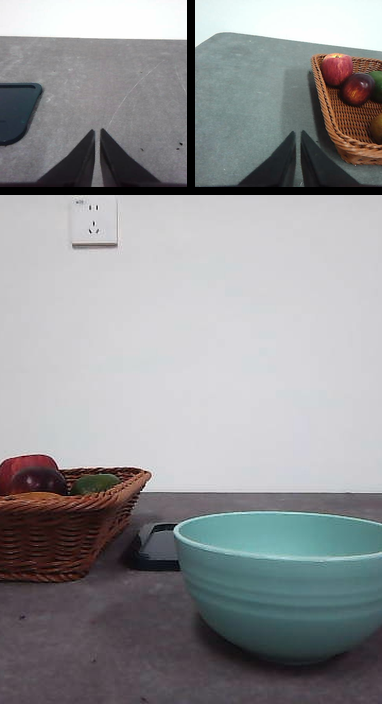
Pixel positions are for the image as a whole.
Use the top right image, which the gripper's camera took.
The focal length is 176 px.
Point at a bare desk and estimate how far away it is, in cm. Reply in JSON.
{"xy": [233, 113], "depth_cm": 31.2}
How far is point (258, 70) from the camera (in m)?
0.462
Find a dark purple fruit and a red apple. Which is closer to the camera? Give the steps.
Dark purple fruit: at (357, 88), depth ≈ 32.8 cm
Red apple: at (337, 68), depth ≈ 37.0 cm
Depths: 32.8 < 37.0
Closer: dark purple fruit
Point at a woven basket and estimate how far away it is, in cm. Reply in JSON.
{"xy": [326, 113], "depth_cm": 24.1}
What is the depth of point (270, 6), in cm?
65.3
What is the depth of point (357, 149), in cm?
19.5
